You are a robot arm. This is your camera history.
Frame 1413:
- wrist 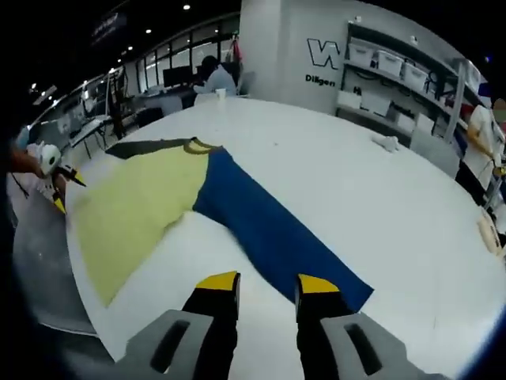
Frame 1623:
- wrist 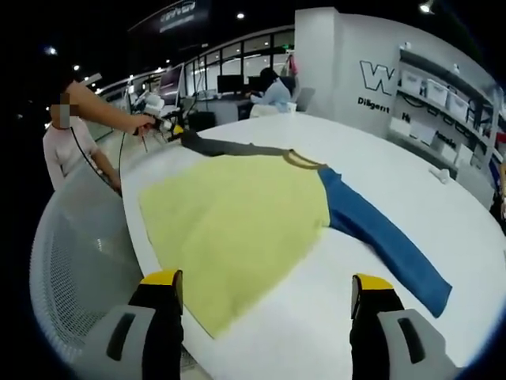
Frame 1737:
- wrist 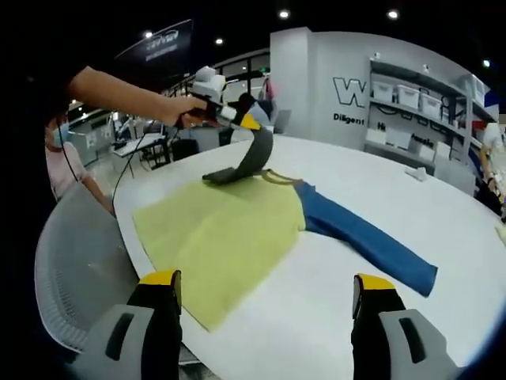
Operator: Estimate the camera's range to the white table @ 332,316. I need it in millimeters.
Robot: 160
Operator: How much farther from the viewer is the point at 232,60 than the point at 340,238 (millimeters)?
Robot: 2841
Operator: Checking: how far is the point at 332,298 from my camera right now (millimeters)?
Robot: 185
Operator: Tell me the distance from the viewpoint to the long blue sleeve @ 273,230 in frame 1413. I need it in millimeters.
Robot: 251
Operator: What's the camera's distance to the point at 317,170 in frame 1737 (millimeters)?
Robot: 590
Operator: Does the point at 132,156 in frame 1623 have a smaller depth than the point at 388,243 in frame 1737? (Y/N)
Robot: N
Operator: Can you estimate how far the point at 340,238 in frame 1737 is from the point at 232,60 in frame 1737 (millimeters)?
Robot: 4639
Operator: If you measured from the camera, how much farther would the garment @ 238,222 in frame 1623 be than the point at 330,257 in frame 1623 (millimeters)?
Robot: 55
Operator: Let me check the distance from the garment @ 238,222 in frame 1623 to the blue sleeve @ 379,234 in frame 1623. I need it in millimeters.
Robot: 254
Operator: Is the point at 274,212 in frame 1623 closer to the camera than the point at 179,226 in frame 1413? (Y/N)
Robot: N
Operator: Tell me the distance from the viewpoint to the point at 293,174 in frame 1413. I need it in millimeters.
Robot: 364
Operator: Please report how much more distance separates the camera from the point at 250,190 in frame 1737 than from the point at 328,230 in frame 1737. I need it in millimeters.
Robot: 143
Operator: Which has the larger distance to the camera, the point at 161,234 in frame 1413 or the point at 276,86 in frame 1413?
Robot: point at 276,86 in frame 1413
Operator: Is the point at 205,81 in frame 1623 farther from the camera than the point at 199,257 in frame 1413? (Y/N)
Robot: Y
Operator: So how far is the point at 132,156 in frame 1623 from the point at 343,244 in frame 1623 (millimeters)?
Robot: 799
